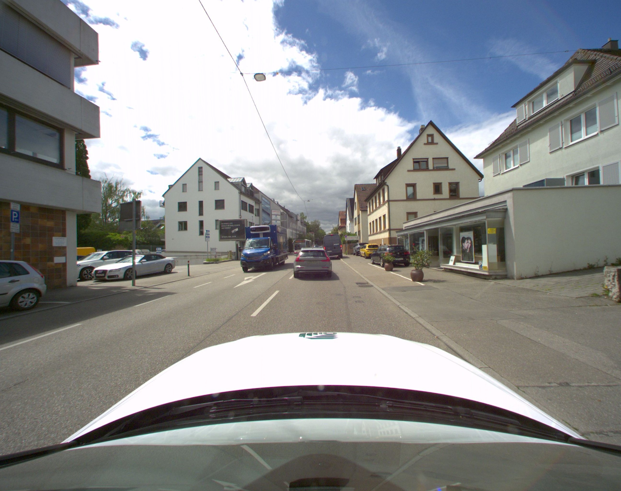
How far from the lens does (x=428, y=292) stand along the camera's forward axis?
278 inches

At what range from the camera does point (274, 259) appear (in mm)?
16171

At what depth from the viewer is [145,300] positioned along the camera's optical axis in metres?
7.30

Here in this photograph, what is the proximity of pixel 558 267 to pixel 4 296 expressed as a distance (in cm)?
1647

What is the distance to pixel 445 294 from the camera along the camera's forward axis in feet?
22.1

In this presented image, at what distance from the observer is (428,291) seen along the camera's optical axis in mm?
7234

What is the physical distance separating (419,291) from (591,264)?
6.26m

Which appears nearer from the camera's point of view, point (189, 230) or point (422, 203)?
point (422, 203)

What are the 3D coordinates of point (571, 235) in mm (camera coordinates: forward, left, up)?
(7906, -8745, 291)

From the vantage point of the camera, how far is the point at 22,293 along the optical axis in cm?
638

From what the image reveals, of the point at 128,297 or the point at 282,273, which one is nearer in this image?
the point at 128,297

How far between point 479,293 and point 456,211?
19.9ft

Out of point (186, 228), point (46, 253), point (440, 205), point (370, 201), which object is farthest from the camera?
point (186, 228)

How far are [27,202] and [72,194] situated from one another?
139 centimetres

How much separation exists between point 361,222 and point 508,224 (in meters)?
31.3

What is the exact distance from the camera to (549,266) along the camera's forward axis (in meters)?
7.91

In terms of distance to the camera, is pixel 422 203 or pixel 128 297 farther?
pixel 422 203

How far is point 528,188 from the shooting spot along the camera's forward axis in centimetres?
795

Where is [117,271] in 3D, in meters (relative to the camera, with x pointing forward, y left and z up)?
(12.28, 10.41, -1.44)

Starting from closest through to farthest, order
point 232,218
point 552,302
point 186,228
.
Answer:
1. point 552,302
2. point 232,218
3. point 186,228

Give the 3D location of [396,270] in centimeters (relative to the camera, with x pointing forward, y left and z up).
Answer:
(1261, -444, -143)

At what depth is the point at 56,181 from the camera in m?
9.60

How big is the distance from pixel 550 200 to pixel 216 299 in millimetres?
11464
